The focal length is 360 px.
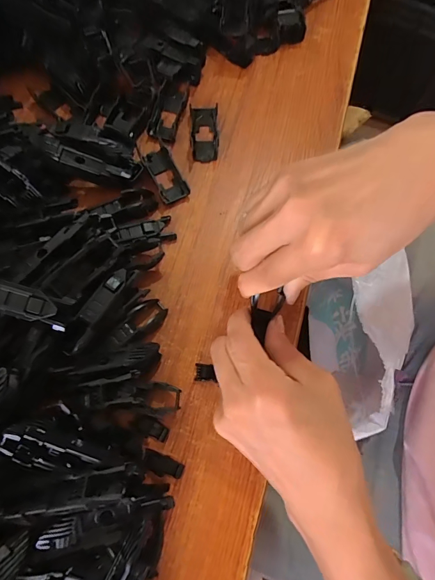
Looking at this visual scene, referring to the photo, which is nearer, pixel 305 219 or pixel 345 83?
pixel 305 219

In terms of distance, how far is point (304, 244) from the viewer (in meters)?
0.168

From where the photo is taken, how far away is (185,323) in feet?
0.853

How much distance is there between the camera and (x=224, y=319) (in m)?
0.261

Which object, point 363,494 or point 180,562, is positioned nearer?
point 363,494

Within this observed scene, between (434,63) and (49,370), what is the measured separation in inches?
40.15

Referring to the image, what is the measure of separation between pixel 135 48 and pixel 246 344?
27.6 cm

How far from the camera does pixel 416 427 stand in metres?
0.320

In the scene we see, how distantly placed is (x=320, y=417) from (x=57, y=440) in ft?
0.460

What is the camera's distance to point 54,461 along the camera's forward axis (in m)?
0.195

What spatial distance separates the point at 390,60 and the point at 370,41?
0.070 meters

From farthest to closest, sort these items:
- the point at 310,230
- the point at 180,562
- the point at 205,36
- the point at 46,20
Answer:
1. the point at 205,36
2. the point at 46,20
3. the point at 180,562
4. the point at 310,230

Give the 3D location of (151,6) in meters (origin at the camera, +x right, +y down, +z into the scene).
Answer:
(-0.056, -0.241, 0.305)

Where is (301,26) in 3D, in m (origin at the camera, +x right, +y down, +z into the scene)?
(0.077, -0.241, 0.329)

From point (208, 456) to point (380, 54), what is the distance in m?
0.960

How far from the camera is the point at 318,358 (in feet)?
2.022

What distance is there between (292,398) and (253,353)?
32mm

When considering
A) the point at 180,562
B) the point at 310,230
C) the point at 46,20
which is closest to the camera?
the point at 310,230

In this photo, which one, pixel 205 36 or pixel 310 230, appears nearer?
pixel 310 230

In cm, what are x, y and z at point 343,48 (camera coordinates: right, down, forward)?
(11.9, -22.9, 34.1)

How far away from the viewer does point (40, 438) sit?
0.186m

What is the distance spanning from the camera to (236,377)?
0.197m

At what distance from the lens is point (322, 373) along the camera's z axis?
8.27 inches
